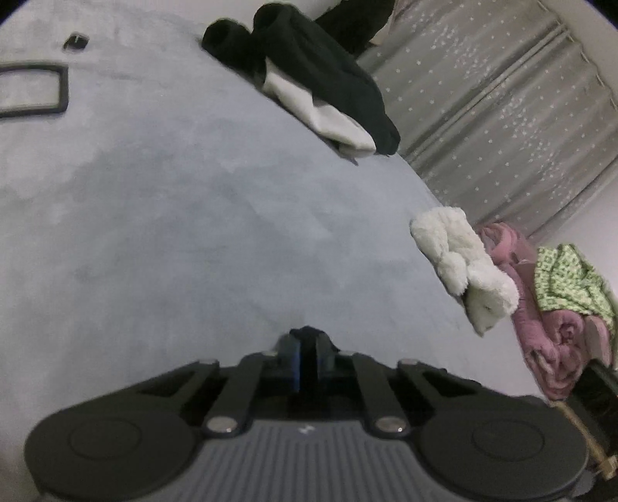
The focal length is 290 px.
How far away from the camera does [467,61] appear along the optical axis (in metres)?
1.53

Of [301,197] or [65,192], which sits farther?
[301,197]

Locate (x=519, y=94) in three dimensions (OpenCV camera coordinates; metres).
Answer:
(1.694, -1.412, 1.478)

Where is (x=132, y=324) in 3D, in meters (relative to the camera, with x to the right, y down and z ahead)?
(-0.075, 0.022, 0.107)

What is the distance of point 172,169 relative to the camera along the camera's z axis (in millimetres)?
173

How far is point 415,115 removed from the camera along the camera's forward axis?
1915 mm

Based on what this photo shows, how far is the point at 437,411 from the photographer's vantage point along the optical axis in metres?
0.06

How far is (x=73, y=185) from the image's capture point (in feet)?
0.37

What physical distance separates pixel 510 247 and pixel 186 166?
211.7 centimetres

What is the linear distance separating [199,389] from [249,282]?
9.6 cm

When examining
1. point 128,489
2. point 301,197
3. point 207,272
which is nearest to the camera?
point 128,489

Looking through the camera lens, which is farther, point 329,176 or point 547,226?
point 547,226

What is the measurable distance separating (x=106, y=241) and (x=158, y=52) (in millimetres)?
329

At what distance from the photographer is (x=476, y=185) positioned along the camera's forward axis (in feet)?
6.62

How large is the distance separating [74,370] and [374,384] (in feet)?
0.35

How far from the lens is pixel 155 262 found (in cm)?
13.1

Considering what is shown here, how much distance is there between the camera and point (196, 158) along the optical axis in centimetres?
19.6

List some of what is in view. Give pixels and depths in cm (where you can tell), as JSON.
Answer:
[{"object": "grey curtain", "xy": [502, 116], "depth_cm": 163.6}, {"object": "white fluffy garment", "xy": [464, 263], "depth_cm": 47.0}, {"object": "black garment", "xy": [307, 333]}]
